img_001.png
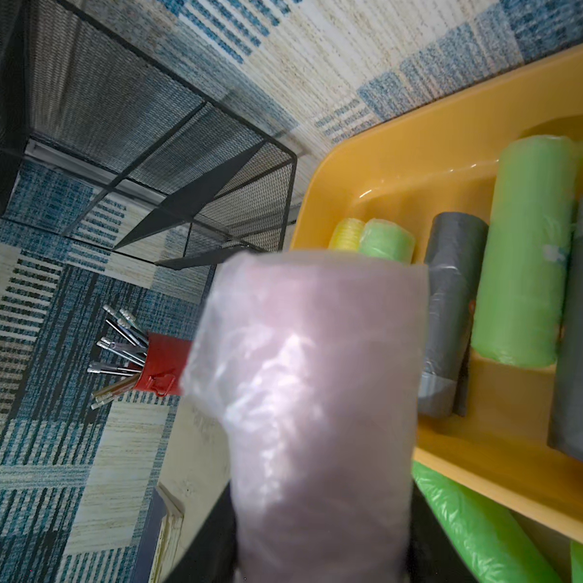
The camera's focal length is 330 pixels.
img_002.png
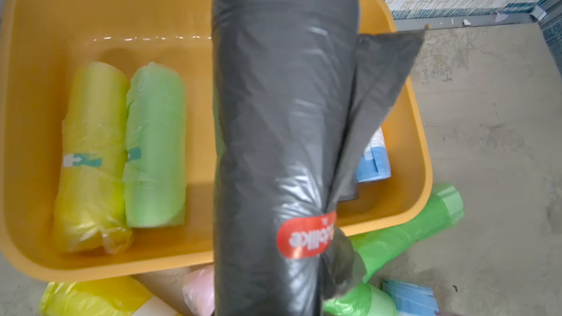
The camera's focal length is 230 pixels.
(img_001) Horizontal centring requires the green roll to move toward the left.
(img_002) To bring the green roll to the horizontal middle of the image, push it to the right.
